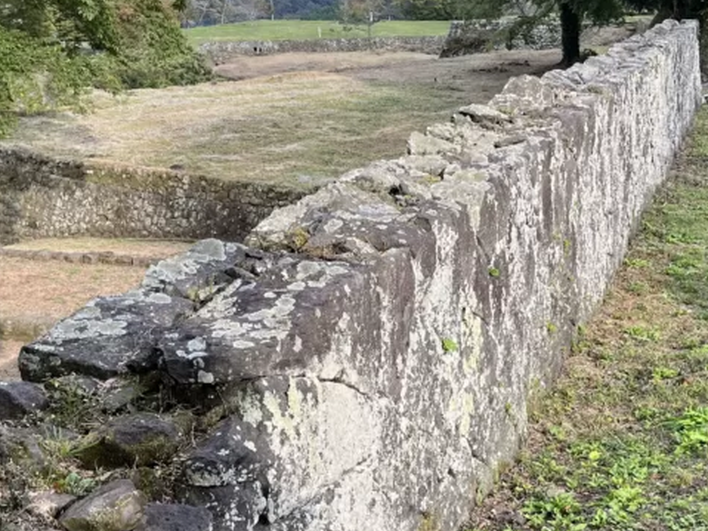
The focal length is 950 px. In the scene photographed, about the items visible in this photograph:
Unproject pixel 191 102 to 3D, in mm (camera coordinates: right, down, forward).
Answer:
(-4045, -4043, 24255)

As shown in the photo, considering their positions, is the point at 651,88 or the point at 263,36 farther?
the point at 263,36

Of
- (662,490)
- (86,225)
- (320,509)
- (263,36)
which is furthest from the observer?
(263,36)

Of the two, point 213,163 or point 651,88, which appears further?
point 213,163

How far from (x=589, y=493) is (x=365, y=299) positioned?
1727mm

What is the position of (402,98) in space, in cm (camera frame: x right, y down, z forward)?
(120, -402, 2324)

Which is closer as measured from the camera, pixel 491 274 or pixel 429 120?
pixel 491 274

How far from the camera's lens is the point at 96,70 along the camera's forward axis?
12553mm

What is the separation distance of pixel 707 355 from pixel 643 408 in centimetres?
86

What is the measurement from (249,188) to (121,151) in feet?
12.8

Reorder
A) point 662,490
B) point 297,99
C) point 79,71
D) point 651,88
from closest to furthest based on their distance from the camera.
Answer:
1. point 662,490
2. point 651,88
3. point 79,71
4. point 297,99

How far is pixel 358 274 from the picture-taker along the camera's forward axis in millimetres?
3301

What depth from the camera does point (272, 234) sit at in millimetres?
3956

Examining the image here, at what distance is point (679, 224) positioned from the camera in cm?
893

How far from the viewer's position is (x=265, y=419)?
2719 mm

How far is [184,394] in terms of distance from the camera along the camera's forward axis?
282 centimetres

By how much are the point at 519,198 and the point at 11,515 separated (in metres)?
3.46

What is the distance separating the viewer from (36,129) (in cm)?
1928

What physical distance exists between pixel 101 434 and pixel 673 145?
10.2 meters

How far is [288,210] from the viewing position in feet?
14.1

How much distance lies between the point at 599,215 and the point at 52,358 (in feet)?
16.0

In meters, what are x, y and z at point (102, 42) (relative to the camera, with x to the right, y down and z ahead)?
(-3.20, -2.84, 12.49)

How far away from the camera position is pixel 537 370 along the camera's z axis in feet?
17.2
